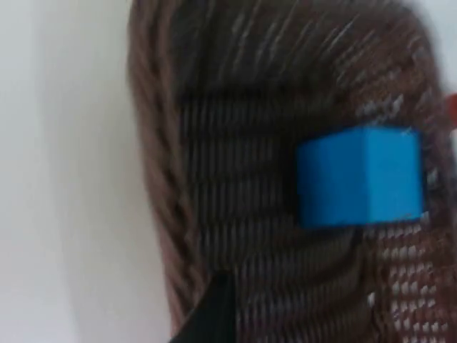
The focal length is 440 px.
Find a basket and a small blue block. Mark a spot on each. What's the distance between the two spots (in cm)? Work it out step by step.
Basket: at (237, 80), depth ≈ 25.7 cm
Small blue block: at (359, 175), depth ≈ 23.3 cm
Gap across the image ≈ 8.5 cm
Depth gap = 25.7 - 23.3 = 2.4 cm
Distance = sqrt(gap across the image^2 + depth gap^2) = sqrt(8.5^2 + 2.4^2) = 8.8 cm
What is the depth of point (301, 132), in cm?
28.4
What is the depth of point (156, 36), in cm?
17.0
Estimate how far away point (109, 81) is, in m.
0.226
